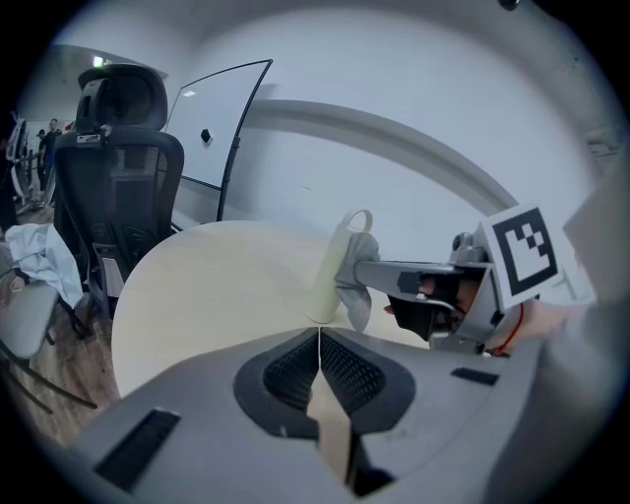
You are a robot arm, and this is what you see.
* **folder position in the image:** not in the image
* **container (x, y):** (330, 277)
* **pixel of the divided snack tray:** no divided snack tray in view
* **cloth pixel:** (354, 288)
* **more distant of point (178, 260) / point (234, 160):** point (234, 160)
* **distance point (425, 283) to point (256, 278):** 12 inches
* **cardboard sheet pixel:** cardboard sheet not visible
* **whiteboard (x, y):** (212, 129)
